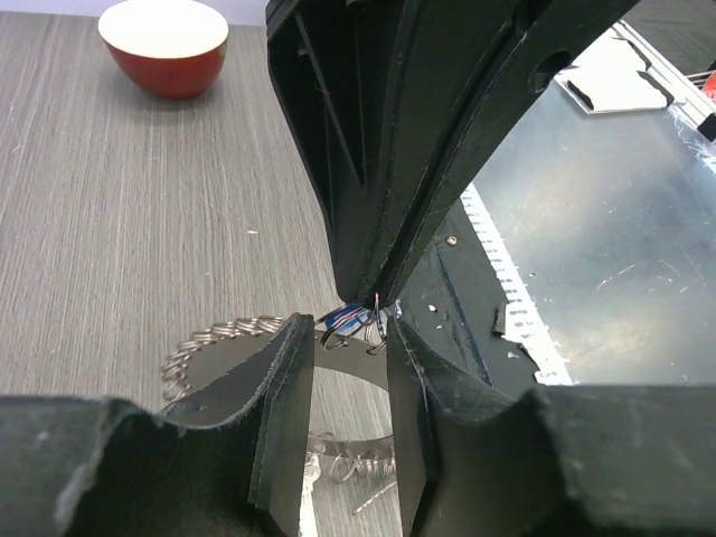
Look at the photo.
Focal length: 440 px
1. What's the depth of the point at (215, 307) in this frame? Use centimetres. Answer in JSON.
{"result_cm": 32}
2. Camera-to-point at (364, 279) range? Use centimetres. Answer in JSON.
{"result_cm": 12}
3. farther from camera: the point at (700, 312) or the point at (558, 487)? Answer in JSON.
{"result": "point at (700, 312)"}
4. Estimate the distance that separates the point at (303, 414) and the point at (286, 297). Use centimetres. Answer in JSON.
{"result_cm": 23}
